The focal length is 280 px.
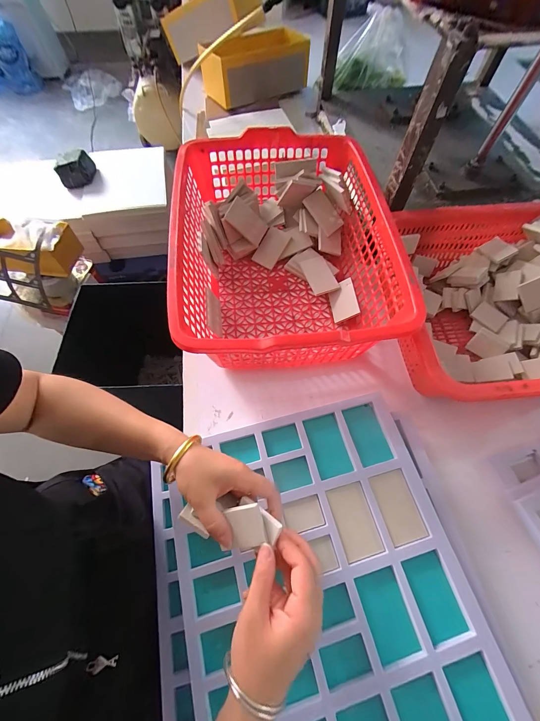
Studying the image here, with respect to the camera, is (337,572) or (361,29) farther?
(361,29)

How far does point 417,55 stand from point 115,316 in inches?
46.74

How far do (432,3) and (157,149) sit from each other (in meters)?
1.30

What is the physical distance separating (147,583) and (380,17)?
122.7cm

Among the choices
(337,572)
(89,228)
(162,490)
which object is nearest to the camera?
(337,572)

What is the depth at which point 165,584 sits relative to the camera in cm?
37.9

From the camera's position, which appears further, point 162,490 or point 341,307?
point 341,307

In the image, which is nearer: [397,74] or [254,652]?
[254,652]

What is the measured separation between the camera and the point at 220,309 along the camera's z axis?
57.7 centimetres

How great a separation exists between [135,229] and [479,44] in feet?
4.24

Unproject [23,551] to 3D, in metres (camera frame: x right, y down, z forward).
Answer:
(-0.282, 0.218, 0.323)

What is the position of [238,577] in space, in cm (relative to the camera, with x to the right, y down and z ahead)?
(-3.9, 27.2, 35.5)

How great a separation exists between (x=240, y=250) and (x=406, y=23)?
688mm

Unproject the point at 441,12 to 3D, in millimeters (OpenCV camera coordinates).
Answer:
(216, -436, 355)

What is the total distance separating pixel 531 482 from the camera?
1.417 ft

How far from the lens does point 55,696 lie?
0.32 m

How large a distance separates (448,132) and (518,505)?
0.89 meters

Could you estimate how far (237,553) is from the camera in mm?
369

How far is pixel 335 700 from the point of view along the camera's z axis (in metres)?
0.31

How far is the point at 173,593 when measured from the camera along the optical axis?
1.245 feet

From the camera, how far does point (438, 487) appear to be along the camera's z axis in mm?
426

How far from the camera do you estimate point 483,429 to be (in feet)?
1.60

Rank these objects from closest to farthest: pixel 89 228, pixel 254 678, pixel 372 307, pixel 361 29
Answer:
1. pixel 254 678
2. pixel 372 307
3. pixel 361 29
4. pixel 89 228
